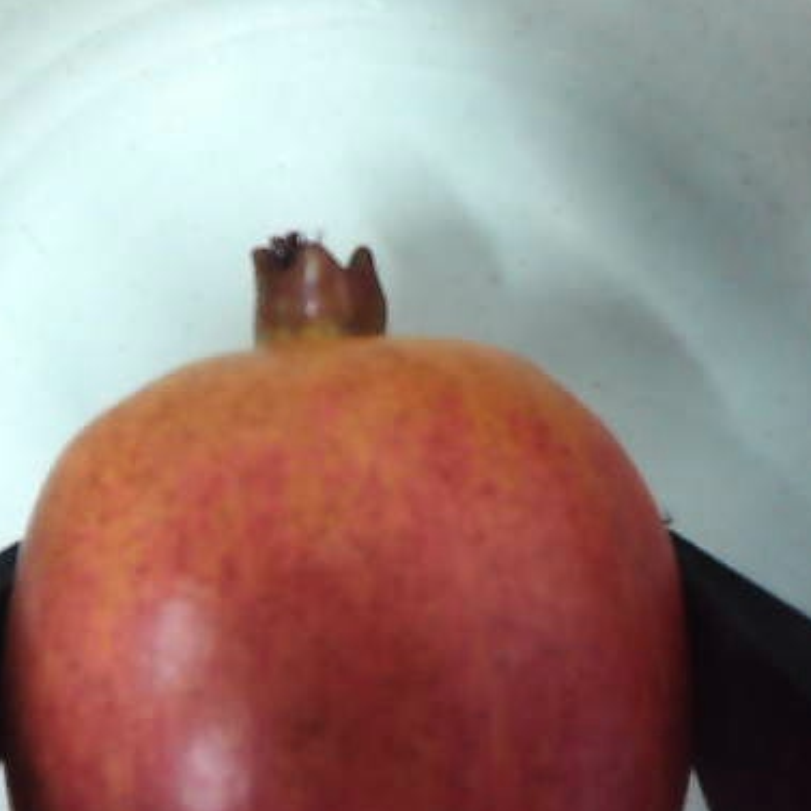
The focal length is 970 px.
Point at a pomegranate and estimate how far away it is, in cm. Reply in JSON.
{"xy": [347, 586], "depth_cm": 8.2}
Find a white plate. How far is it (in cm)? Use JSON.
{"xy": [622, 158], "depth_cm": 15.4}
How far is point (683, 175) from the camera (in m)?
0.15
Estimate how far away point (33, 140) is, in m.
0.16
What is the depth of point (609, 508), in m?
0.10
